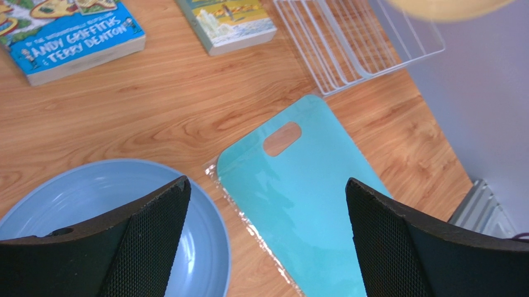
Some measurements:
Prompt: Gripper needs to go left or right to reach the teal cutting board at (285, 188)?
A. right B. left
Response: A

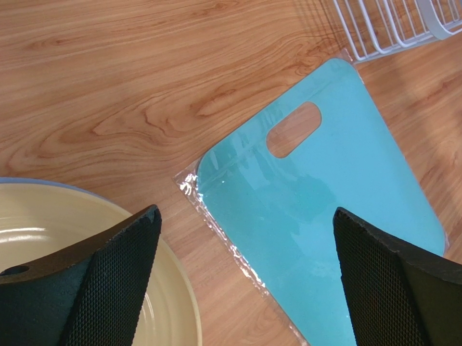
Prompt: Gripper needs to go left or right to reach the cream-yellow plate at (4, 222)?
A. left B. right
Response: A

